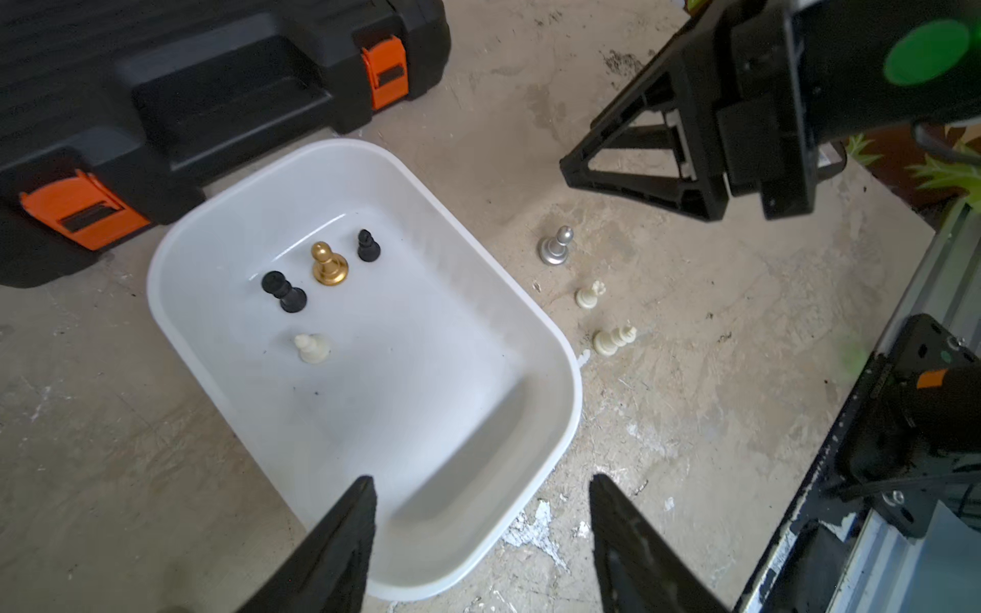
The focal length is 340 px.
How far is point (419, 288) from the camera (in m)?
0.277
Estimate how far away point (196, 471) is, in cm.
21.7
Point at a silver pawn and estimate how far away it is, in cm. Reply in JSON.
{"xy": [553, 248], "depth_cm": 29.6}
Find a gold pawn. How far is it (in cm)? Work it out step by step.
Position in the image: (332, 264)
Opposite edges: (311, 253), (343, 279)
Size in the image = √((343 − 311)² + (279 − 253)²) = 41 px
Actual size ≈ 3.1 cm
Depth = focal length × actual size / size in the image = 340 × 3.1 / 41 = 25.7 cm
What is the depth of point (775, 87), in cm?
10.4
